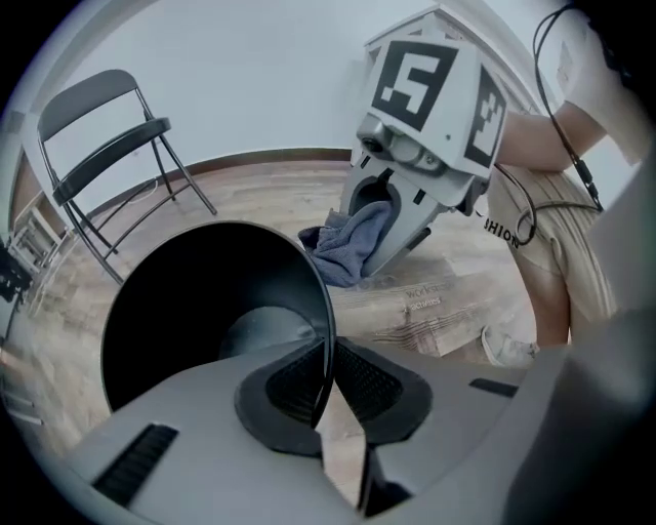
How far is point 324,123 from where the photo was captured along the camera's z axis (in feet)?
2.637

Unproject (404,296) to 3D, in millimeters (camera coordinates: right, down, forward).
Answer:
(203, 93, 386)

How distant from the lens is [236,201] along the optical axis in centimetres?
62.1

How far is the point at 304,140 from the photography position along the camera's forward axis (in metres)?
0.879

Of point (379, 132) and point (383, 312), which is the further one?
point (383, 312)

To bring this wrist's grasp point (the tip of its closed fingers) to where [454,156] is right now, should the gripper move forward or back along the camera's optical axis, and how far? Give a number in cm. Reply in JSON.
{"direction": "back", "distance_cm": 5.6}

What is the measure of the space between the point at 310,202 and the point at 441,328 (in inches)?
25.14

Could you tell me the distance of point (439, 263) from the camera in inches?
18.51

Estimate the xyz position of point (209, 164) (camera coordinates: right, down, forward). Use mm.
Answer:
(-850, -698, 838)

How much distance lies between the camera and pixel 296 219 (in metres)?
0.552

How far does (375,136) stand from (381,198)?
0.067m

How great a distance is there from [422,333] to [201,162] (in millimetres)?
1522

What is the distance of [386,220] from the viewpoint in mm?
129

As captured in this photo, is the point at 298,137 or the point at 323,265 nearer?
the point at 323,265

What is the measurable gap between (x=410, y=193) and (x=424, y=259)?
45.2 centimetres

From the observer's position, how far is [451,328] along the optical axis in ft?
1.089

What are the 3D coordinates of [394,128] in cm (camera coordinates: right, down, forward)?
(4.4, -8.9, 8.0)

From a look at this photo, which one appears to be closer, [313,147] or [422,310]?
[422,310]

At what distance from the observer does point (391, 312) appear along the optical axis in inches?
14.11

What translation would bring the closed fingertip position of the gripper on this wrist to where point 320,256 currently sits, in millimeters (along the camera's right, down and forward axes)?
(-16, -58, 42)

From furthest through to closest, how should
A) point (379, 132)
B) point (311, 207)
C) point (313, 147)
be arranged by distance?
point (313, 147)
point (311, 207)
point (379, 132)

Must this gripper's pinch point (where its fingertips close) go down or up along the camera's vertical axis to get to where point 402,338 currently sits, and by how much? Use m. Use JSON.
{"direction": "down", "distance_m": 0.125}

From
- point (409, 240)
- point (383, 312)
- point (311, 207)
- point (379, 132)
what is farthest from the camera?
point (311, 207)

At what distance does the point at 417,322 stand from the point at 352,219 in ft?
1.130

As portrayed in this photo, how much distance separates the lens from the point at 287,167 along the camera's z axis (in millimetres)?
877

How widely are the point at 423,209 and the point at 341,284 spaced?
9.6cm

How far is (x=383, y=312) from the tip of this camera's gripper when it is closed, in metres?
0.287
